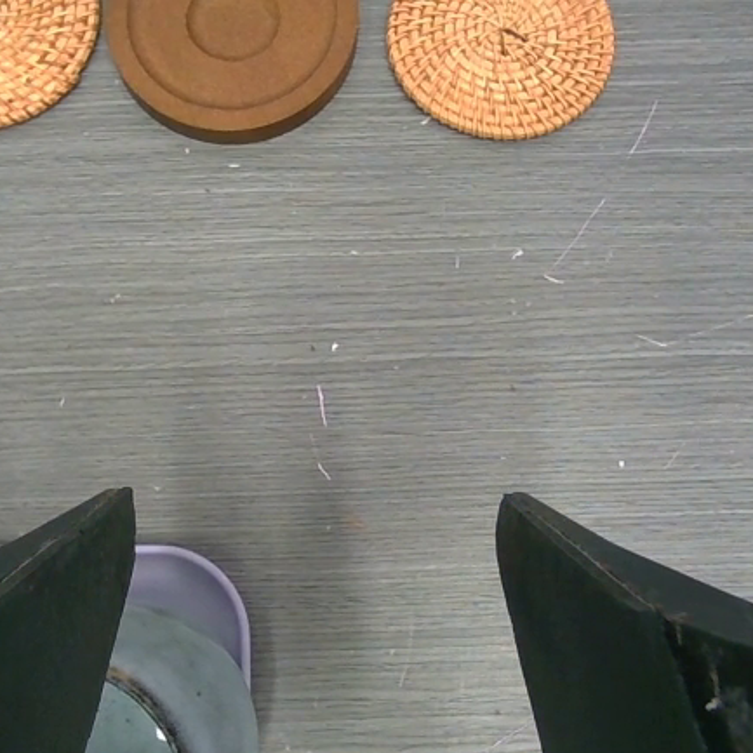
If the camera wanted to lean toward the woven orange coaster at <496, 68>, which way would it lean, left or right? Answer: Right.
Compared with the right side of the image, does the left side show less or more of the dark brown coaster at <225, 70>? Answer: More.
